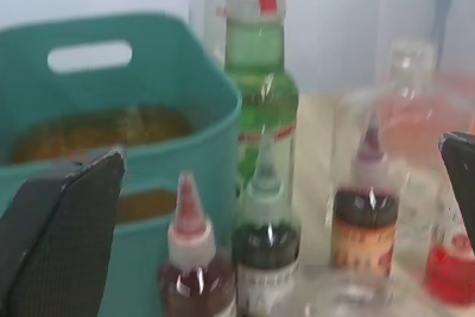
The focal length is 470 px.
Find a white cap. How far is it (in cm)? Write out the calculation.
Position in the image: (253, 2)
Edges: (226, 2), (284, 2)
Apparent size = 284 - 226 = 58 px
Physical size ≈ 3.8 cm
Distance = focal length × physical size / apparent size = 470 × 3.8 / 58 = 30.8 cm
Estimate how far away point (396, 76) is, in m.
0.32
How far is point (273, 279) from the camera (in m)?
0.25
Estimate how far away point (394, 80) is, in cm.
31.6
